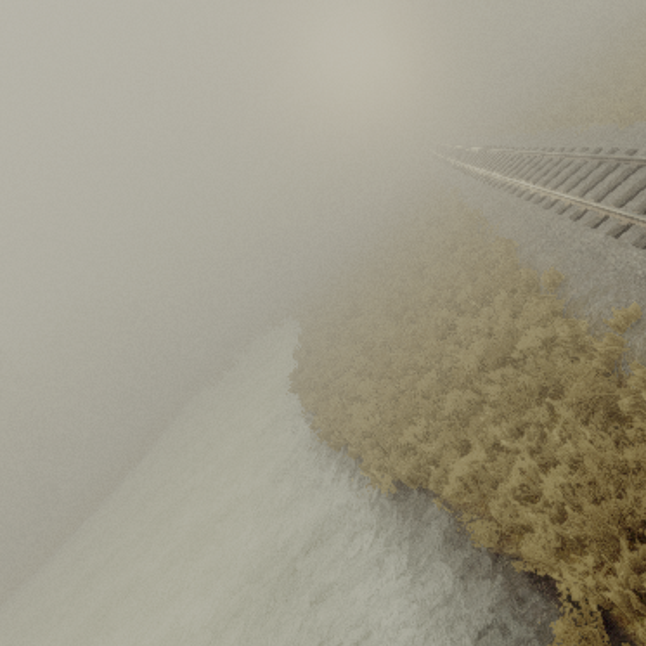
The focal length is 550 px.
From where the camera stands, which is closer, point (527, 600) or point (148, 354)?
point (527, 600)

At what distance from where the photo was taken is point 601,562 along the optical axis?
6.39 meters

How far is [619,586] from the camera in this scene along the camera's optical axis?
5689mm

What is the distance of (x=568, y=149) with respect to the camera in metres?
17.9

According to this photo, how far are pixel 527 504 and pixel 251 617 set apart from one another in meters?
7.36

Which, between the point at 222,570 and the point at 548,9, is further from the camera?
the point at 548,9

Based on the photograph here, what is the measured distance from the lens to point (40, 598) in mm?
34752

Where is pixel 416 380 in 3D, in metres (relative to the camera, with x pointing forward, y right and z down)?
(13.38, 2.28, 1.26)

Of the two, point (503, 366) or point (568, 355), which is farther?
point (503, 366)

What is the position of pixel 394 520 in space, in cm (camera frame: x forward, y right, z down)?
(1067, 135, 348)

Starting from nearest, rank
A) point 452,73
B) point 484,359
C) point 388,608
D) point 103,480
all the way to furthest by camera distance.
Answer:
1. point 388,608
2. point 484,359
3. point 103,480
4. point 452,73

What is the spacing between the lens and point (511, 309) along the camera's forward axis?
12.4 metres

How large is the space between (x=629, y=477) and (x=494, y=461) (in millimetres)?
2412

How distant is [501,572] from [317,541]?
5838 millimetres

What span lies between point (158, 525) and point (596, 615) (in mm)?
24451

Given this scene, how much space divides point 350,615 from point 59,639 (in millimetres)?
20060

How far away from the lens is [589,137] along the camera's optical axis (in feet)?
58.8

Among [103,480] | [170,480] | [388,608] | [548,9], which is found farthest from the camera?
[548,9]

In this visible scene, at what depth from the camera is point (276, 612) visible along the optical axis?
12.0 metres

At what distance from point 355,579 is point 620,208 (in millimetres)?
8941
